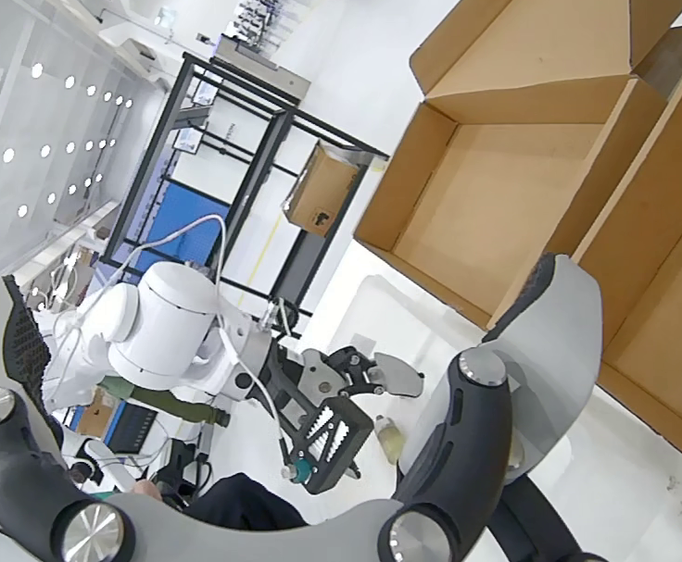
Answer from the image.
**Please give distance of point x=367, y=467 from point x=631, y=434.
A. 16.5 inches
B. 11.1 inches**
B

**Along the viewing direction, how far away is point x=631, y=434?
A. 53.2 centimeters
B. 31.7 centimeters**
B

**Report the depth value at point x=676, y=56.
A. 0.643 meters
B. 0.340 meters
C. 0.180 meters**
B

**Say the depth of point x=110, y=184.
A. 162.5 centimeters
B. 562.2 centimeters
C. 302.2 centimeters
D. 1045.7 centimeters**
B

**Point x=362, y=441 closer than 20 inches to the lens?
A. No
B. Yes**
B

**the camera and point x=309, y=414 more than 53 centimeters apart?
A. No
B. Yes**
A

